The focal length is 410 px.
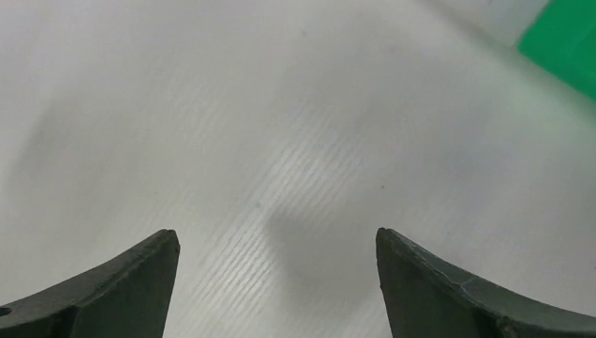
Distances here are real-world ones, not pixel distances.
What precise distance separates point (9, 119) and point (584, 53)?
0.29 meters

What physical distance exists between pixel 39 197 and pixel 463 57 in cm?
23.8

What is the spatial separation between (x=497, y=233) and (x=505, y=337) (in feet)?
0.39

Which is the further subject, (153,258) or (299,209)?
(299,209)

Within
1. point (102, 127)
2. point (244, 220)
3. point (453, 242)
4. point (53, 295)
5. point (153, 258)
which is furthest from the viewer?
point (102, 127)

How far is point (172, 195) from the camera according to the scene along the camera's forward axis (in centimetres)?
20.9

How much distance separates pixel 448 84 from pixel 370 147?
0.04 meters

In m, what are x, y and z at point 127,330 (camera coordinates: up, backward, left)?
(-0.040, -0.096, 0.042)

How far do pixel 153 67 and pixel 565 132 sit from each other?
19.6 centimetres

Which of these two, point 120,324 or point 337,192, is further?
point 337,192

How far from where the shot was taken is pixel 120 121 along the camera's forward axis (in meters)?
0.22

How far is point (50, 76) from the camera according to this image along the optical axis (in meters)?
0.23

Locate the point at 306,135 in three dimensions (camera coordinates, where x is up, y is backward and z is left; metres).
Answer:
(0.016, -0.195, -0.004)

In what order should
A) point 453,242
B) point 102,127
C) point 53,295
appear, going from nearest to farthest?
point 53,295
point 453,242
point 102,127

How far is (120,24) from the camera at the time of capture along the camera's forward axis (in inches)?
8.90

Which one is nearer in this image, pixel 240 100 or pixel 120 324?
pixel 120 324

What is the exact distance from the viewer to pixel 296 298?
7.44 inches

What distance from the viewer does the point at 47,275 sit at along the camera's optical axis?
0.22m

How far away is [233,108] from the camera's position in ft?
0.67

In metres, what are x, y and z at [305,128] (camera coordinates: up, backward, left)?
(0.019, -0.196, -0.003)

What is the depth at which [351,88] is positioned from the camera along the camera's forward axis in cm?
19.2

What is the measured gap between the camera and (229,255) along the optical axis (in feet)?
0.65

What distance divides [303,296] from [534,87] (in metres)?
0.13
